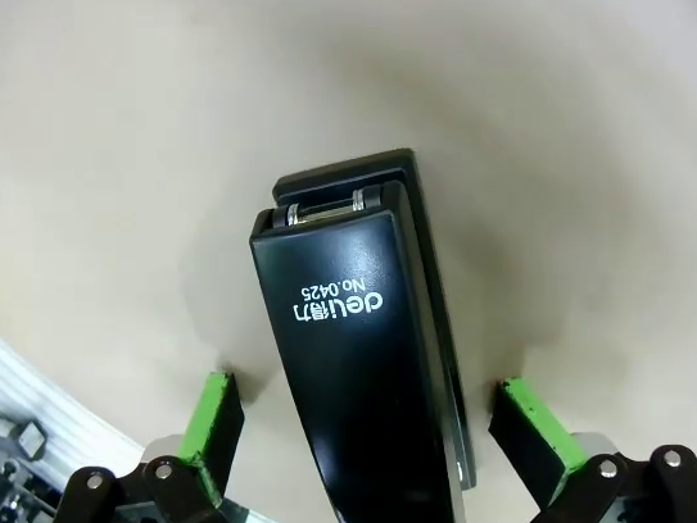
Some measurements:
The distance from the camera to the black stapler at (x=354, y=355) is 0.084 m.
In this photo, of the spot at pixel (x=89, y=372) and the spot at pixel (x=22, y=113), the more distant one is the spot at pixel (x=89, y=372).
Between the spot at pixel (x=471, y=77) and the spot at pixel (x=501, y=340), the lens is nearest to the spot at pixel (x=471, y=77).
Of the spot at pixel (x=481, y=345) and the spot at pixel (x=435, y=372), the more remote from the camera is the spot at pixel (x=481, y=345).
